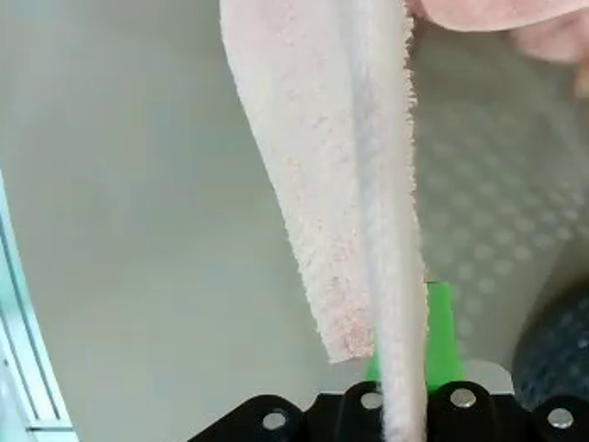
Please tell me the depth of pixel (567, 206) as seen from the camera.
18.1 inches

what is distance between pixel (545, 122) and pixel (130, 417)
17.0 inches

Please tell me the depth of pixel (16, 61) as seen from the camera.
16.8 inches

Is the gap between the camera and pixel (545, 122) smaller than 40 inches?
yes

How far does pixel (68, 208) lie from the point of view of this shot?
18.1 inches

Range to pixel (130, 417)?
20.3 inches

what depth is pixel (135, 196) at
18.0 inches

